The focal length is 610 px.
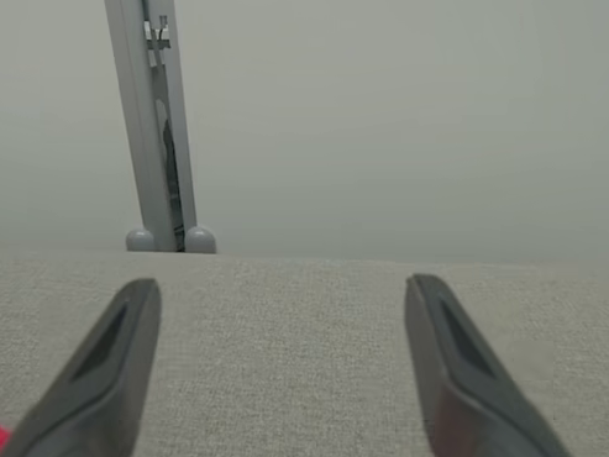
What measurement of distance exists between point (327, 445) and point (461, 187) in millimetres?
484

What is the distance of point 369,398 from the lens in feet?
1.068

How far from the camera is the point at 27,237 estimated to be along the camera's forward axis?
81.3 centimetres

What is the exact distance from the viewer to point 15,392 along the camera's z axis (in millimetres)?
323

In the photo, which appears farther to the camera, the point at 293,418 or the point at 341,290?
the point at 341,290

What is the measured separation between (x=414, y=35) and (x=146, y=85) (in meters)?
0.308

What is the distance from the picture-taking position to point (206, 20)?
0.667m

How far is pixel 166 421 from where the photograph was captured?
306 mm

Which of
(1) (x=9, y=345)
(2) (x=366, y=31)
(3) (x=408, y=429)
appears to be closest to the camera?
(3) (x=408, y=429)

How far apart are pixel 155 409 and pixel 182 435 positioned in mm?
25

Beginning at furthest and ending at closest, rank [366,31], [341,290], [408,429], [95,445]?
[366,31]
[341,290]
[408,429]
[95,445]

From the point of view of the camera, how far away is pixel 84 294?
0.423 metres

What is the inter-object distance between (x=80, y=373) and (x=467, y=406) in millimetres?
52

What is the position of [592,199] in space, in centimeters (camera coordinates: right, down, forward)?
(32.4, -3.2, 70.6)

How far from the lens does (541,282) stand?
45.1 centimetres

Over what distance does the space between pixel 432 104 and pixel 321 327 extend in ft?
1.241

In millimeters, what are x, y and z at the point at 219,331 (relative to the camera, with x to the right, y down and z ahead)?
(-54, 65, 378)

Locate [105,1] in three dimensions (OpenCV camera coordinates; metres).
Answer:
(-0.219, -0.248, 0.661)

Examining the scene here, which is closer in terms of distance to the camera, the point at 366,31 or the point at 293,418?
the point at 293,418

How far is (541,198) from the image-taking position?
28.13 inches

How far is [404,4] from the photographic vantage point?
0.635 metres

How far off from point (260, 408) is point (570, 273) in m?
0.277

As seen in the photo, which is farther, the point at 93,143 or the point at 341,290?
the point at 93,143
